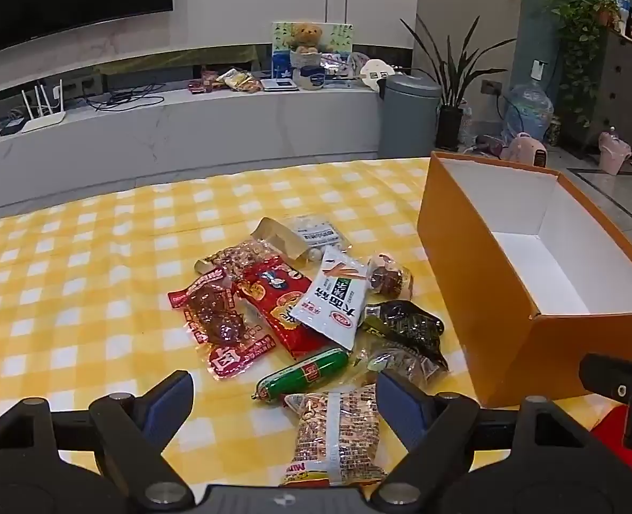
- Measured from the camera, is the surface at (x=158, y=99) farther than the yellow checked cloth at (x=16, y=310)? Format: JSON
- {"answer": true}
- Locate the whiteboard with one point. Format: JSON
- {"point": null}
